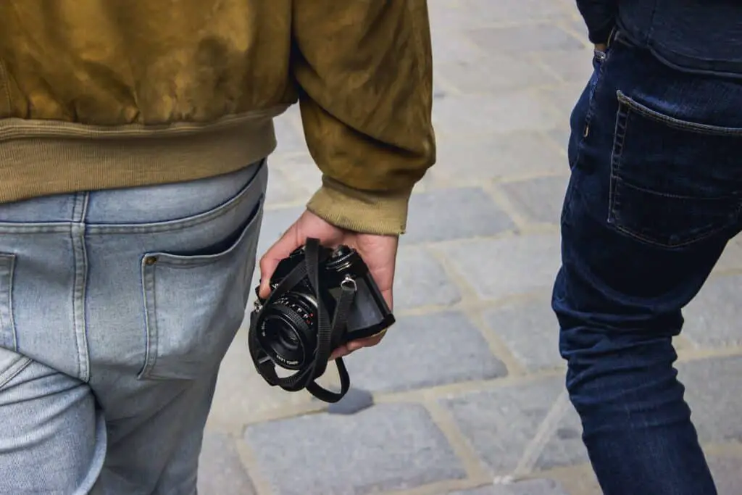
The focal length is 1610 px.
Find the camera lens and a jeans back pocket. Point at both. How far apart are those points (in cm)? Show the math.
Camera lens: pixel (289, 331), depth: about 154.4 cm
Jeans back pocket: pixel (196, 304), depth: about 144.8 cm
Gap across the image: about 8.4 cm
Depth gap = 154.4 - 144.8 = 9.6 cm
Total distance = sqrt(gap across the image^2 + depth gap^2) = sqrt(8.4^2 + 9.6^2) = 12.8 cm
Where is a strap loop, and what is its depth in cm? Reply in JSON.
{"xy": [323, 330], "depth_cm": 152.8}
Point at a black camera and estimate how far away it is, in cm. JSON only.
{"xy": [315, 315], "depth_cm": 153.3}
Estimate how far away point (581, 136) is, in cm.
175.8
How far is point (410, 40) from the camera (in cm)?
150.4
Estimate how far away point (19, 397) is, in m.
1.37
